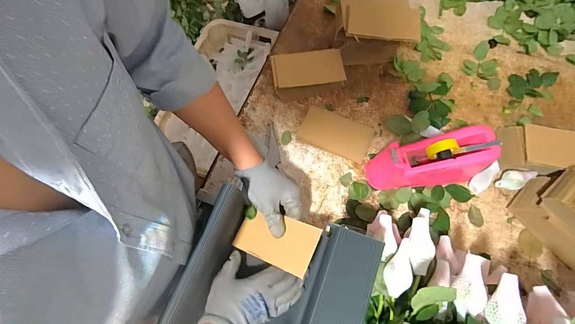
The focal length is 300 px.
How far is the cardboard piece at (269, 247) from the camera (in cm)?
49.0
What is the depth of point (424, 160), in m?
0.507
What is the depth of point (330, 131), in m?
0.619
